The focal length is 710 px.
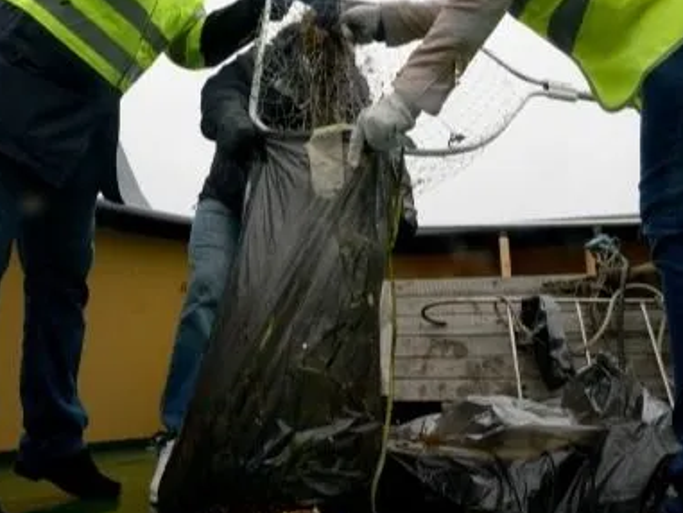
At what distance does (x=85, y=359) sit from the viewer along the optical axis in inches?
123

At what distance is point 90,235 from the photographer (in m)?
2.08

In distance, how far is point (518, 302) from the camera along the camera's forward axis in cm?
328

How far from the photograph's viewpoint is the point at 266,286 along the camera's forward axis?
1.45 m

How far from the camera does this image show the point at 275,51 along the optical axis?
2.07m

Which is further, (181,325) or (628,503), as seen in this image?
(181,325)

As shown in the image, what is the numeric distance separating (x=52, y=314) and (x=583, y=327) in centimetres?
214

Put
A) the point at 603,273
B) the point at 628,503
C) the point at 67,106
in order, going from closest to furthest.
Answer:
1. the point at 628,503
2. the point at 67,106
3. the point at 603,273

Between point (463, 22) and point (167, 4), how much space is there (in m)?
1.11

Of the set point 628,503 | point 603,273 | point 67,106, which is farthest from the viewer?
point 603,273

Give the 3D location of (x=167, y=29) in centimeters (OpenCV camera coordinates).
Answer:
(-50, -66, 205)

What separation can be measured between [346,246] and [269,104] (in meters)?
0.80

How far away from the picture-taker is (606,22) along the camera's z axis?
3.95ft

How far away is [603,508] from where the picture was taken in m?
1.36

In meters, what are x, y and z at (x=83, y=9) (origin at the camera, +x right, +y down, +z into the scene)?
(-0.64, -0.61, 1.77)

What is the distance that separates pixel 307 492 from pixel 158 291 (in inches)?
90.4

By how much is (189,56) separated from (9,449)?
1.60 metres

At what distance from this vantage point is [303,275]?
1.43 metres

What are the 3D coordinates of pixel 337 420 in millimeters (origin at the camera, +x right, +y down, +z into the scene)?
(-2, 303, 1392)

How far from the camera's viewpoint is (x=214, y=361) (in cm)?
144

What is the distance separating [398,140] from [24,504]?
4.56 ft

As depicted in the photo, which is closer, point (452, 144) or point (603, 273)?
point (452, 144)

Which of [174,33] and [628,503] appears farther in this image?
[174,33]
